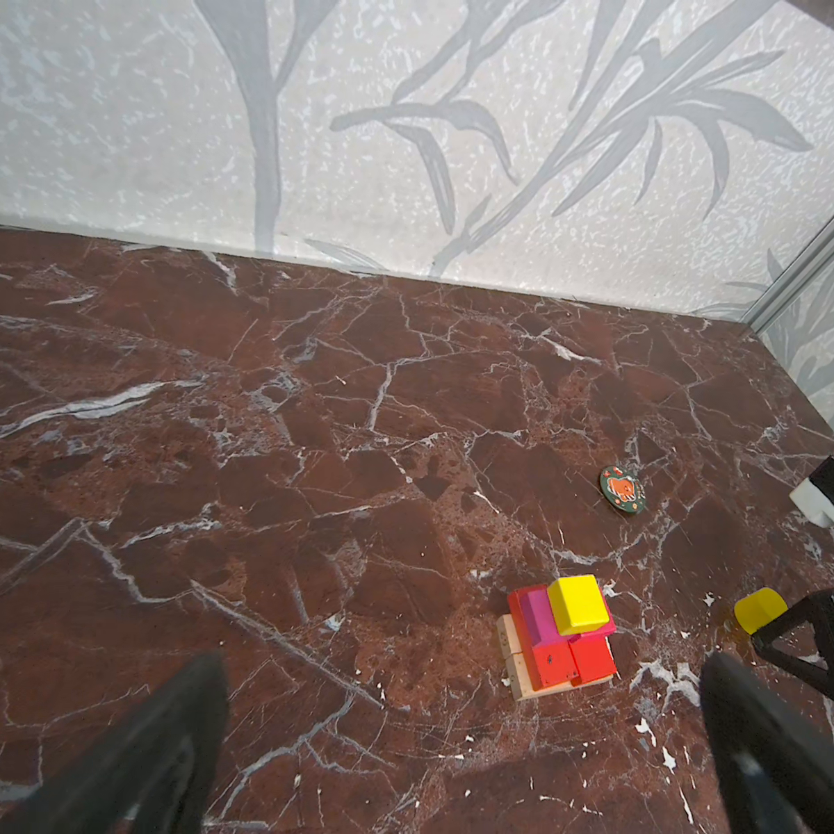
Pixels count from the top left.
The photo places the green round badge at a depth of 463 millimetres.
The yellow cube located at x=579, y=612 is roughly 34 millimetres across.
